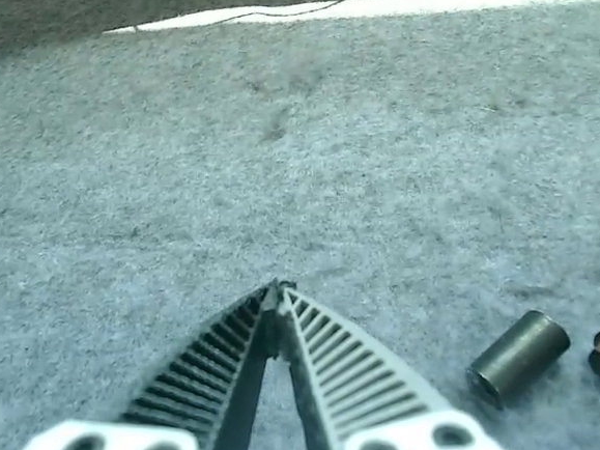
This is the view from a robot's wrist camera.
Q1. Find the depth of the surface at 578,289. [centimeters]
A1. Close to 18.6cm.

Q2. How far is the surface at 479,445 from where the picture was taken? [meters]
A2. It's 0.071m away.

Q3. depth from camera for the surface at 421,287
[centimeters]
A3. 19.8cm or so.

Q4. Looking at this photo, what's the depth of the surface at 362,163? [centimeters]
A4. It's roughly 24.1cm from the lens.

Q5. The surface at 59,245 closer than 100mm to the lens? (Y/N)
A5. N

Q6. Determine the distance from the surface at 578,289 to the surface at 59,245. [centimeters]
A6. I get 24.4cm.

